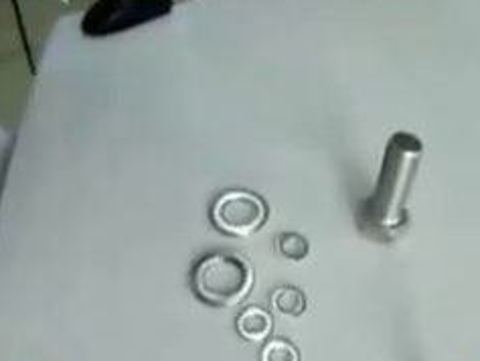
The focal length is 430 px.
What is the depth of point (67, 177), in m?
0.296
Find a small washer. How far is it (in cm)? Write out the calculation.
Position in the image: (235, 228)
Edges: (211, 212), (268, 212)
Size in the image = 268 − 211 = 57 px
Actual size ≈ 3.5 cm
Distance from the camera = focal length × actual size ÷ size in the image = 430 × 3.5 ÷ 57 = 26.4 cm
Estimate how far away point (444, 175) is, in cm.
27.9
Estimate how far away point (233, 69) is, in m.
0.379
